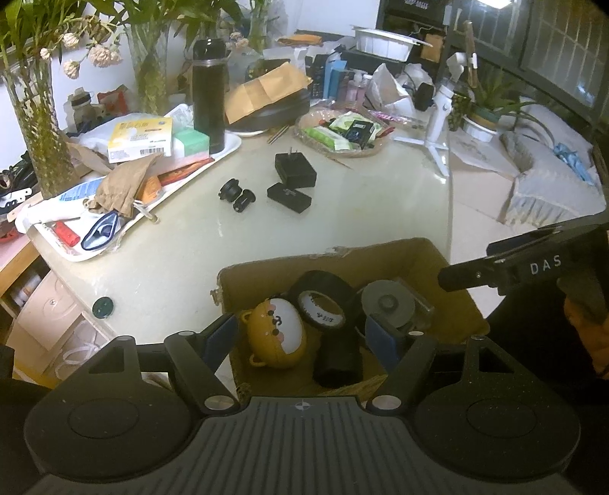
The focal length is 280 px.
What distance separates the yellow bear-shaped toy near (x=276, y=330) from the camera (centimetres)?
That's 24.1 cm.
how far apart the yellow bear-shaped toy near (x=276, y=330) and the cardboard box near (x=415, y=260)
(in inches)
Looks like 7.4 in.
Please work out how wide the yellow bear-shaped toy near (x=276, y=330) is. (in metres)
Approximately 0.051 m.
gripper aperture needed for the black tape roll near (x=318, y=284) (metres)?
0.067 m
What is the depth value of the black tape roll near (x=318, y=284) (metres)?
About 0.264 m from the camera.
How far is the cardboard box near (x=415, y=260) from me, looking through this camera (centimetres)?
That's 32.0 cm.
